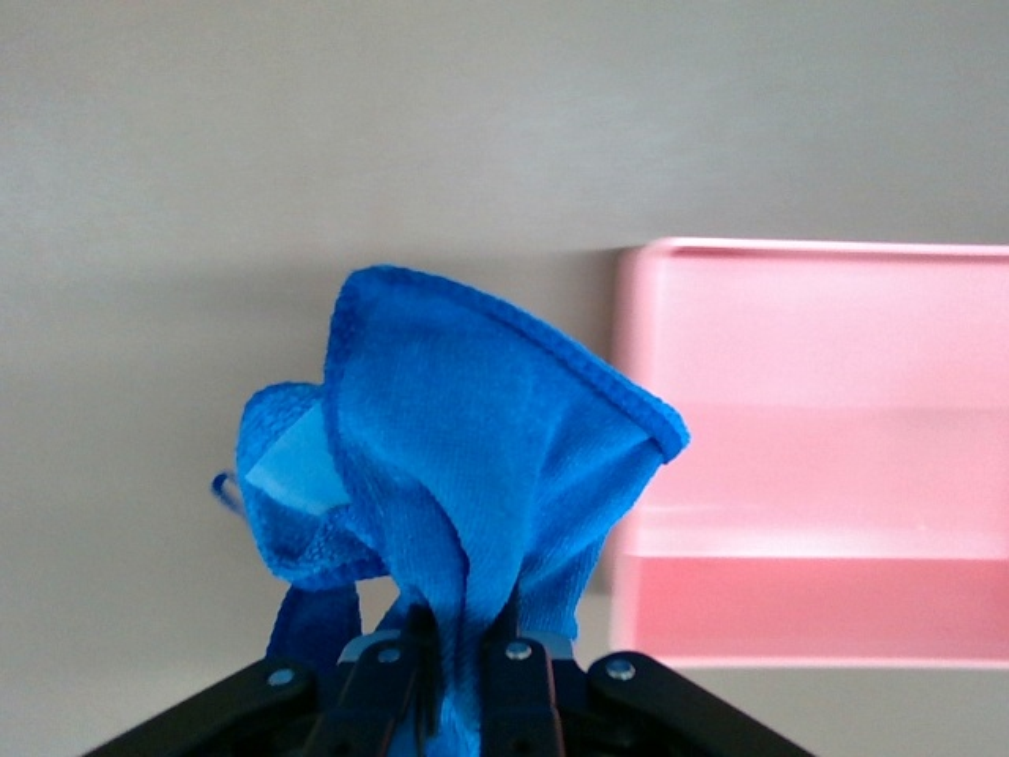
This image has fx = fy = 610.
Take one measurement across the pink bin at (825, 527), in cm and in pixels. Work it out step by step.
Physical size ≈ 25.6 cm
Edge pixels: (810, 664), (813, 243)
Size in the image = √((813 - 810)² + (664 - 243)²) = 421 px
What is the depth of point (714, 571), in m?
0.43
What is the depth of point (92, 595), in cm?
44.8
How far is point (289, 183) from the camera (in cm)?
37.0
